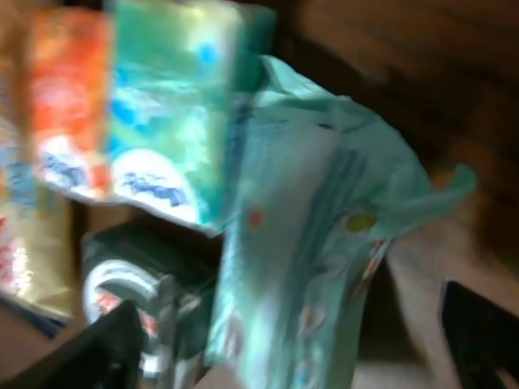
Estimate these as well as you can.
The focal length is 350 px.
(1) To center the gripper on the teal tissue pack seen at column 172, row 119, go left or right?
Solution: Easy: left.
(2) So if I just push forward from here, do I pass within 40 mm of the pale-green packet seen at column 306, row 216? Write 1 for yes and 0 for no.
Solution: 1
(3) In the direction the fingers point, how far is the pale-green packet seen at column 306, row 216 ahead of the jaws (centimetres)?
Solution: Around 1 cm forward.
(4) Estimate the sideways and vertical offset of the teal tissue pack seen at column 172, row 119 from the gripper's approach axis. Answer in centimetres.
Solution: The in-plane displacement from the gripper axis to the teal tissue pack seen at column 172, row 119 amounts to 3 cm left and 5 cm up.
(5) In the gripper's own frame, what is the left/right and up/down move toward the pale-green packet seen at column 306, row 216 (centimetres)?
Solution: It's 1 cm right and 3 cm up in the gripper's frame.
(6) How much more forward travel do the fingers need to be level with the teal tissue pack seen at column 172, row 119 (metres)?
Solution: Roughly 0.04 m ahead of the tips.
